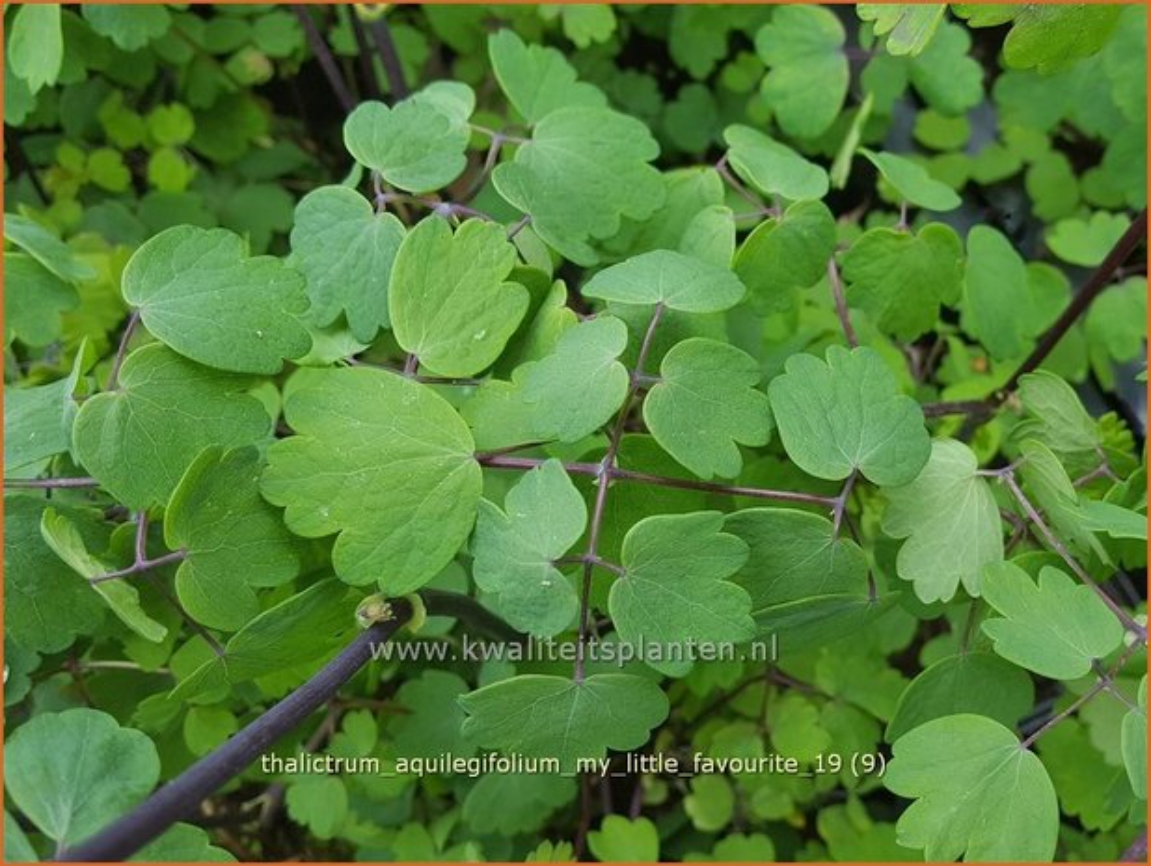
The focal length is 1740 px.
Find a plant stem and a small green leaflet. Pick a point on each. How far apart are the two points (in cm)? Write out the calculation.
Plant stem: pixel (602, 494), depth ~ 21.2 cm
Small green leaflet: pixel (375, 473), depth ~ 21.6 cm
Offset across the image ~ 2.8 cm
Depth offset = 21.6 - 21.2 = 0.4 cm
Total distance = sqrt(offset across the image**2 + depth offset**2) = sqrt(2.8**2 + 0.4**2) = 2.8 cm
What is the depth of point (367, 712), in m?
0.283
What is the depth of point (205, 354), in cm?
22.2
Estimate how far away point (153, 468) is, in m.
0.222
